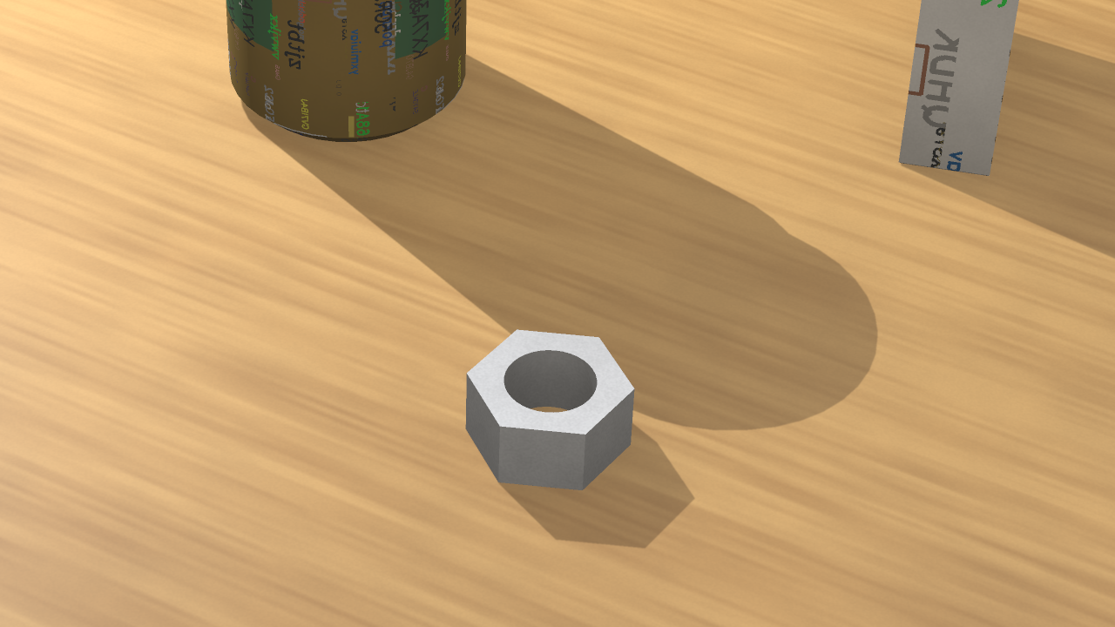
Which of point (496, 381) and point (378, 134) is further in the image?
point (378, 134)

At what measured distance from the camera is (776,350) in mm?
787

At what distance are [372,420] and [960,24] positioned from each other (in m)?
0.21

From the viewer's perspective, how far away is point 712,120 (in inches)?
34.15

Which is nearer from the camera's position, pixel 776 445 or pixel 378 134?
pixel 776 445

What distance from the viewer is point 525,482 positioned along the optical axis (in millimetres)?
742

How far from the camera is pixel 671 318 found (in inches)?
31.34

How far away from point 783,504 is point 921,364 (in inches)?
2.78

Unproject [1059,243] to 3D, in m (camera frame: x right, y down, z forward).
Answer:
(0.147, -0.021, 0.828)

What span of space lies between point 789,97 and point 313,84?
15.1 centimetres

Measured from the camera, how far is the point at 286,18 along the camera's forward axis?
82.1cm

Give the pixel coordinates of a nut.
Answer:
[545,435]

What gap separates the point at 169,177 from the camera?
0.84 meters

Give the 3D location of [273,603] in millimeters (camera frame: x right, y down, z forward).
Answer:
(-71, 73, 708)

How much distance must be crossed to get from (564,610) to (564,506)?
3.7 cm

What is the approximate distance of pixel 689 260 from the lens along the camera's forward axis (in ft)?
2.68

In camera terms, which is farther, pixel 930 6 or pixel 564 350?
pixel 930 6

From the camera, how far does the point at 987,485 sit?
74.9 cm
